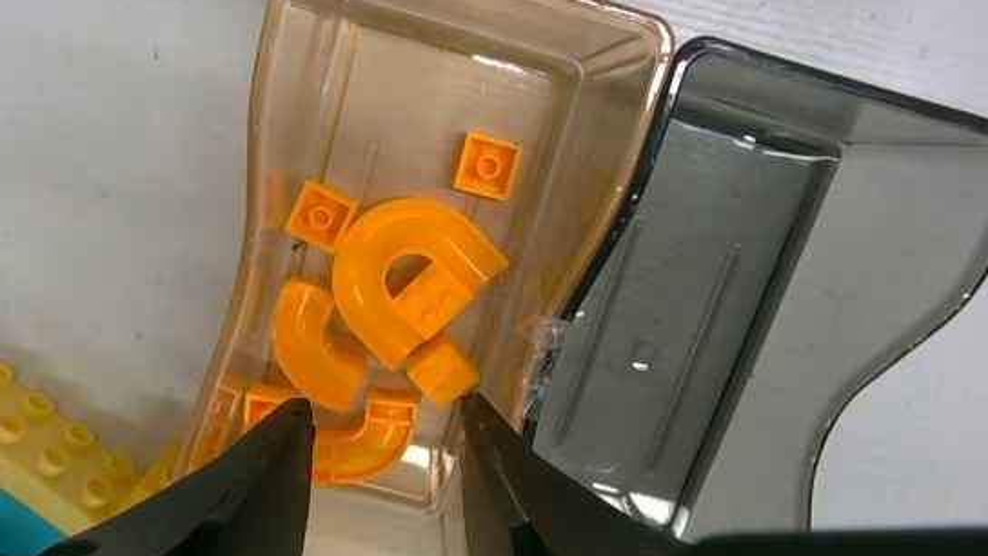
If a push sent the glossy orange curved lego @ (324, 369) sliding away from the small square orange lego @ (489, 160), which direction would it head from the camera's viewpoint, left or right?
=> Left.
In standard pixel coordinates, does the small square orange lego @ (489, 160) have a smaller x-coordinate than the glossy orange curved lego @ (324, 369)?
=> No.
